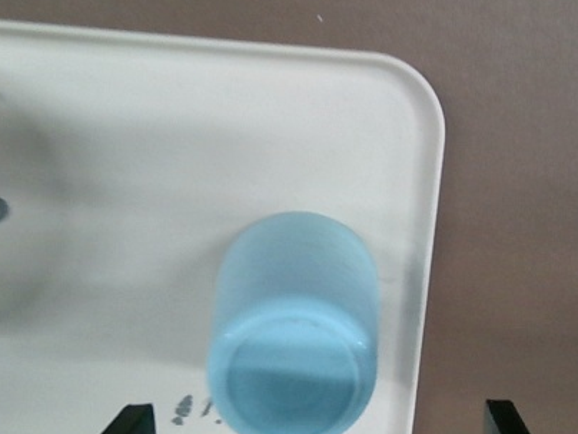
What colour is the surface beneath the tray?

The surface beneath the tray is brown.

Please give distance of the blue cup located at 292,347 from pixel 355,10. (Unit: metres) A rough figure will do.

0.14 m

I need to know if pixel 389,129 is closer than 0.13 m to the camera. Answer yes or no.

No

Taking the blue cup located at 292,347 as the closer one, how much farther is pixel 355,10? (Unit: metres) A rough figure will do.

0.06 m

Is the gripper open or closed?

The gripper is open, with its two fingertips wide apart.

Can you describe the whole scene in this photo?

A light blue cup sits on a white tray with rounded corners, which rests on a plain brown surface. The tray has a few dark marks near the bottom of the photo, and a small dark spot shows at the left edge. Two black gripper fingertips poke in at the bottom.

